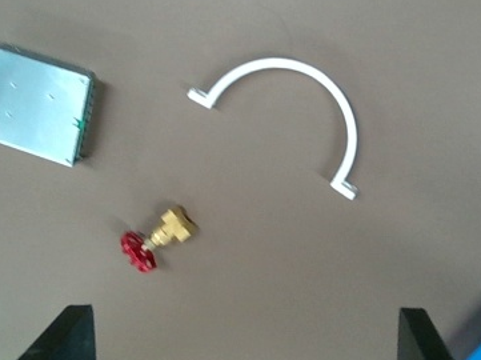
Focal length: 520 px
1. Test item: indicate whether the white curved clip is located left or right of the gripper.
Left.
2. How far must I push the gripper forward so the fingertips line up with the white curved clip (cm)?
36.7 cm.
